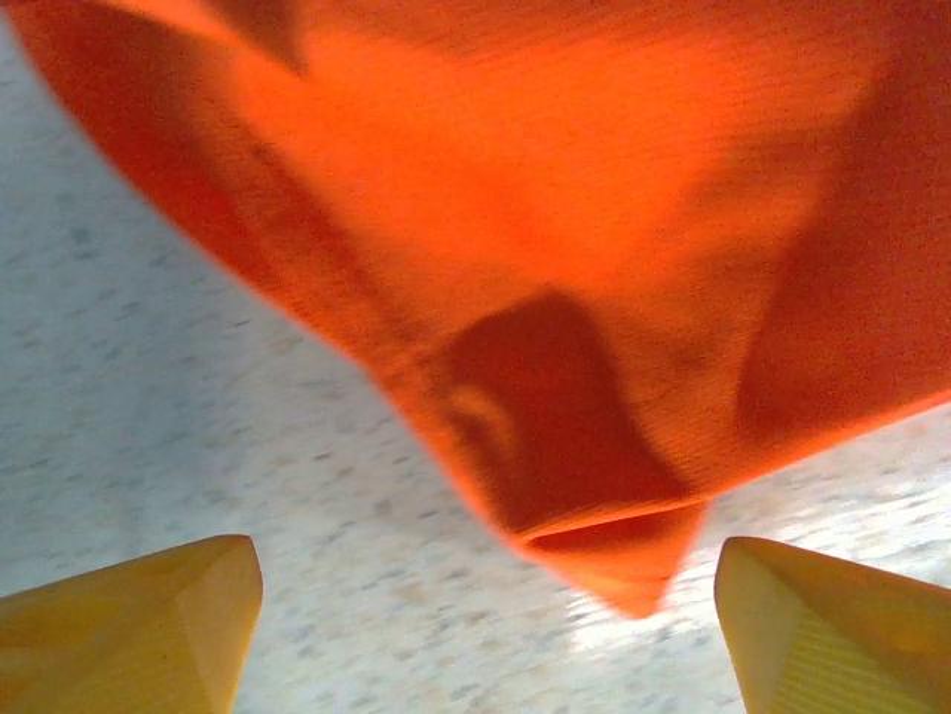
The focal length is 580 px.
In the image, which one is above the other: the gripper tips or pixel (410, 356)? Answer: pixel (410, 356)
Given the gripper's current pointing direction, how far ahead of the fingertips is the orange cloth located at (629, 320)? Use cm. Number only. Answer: 4.6
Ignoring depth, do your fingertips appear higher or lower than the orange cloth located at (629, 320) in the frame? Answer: lower
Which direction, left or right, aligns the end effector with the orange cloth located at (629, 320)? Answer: right
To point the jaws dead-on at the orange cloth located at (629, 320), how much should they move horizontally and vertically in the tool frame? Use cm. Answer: right 3.0 / up 2.4
